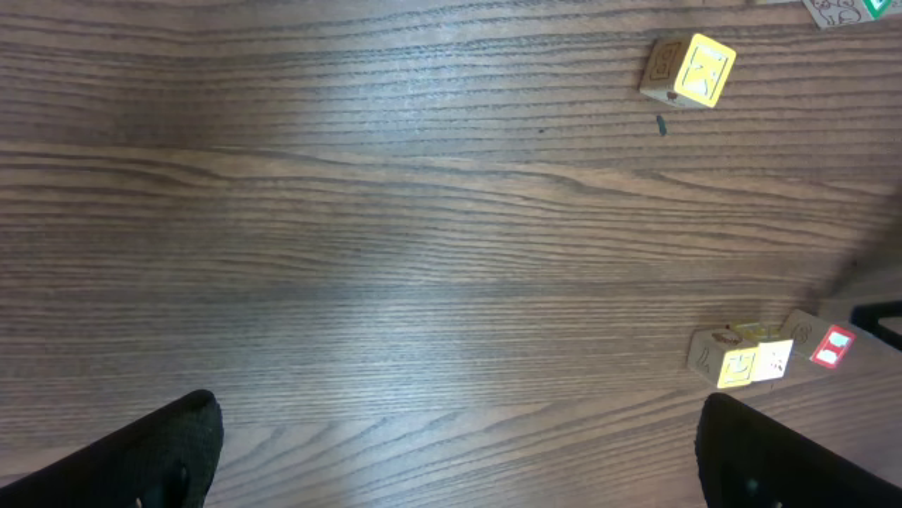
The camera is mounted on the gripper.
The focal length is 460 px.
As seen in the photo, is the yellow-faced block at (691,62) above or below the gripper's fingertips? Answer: Above.
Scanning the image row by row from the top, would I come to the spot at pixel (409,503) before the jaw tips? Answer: No.
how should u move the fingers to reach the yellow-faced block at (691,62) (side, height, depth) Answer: Right: 4.9in, up: 2.3in, forward: 7.2in.
